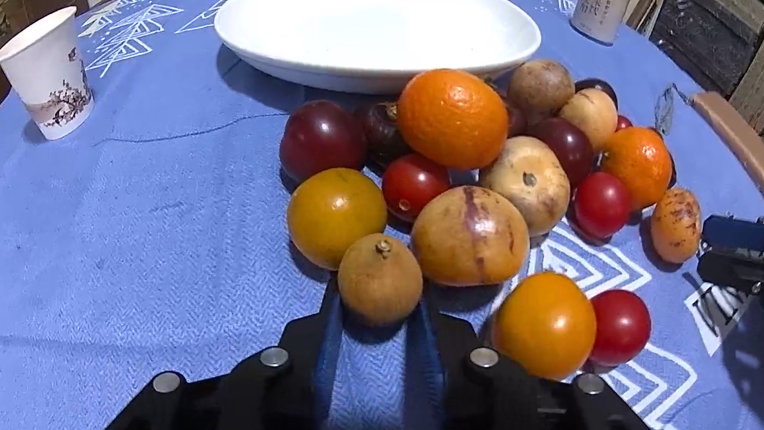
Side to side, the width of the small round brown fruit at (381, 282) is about 2.6 centimeters.
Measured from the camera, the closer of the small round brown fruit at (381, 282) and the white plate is the small round brown fruit.
